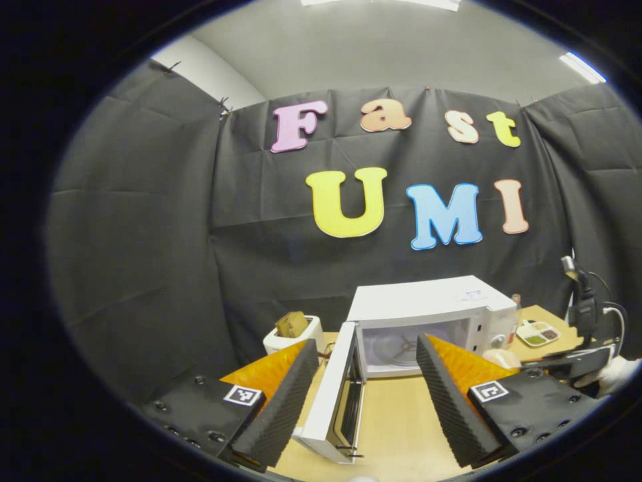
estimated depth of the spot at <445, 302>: 444 mm
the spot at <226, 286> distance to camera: 908 mm
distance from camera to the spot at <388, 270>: 835 mm
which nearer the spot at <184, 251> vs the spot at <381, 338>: the spot at <381, 338>
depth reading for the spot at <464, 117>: 784 mm
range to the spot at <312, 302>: 870 mm
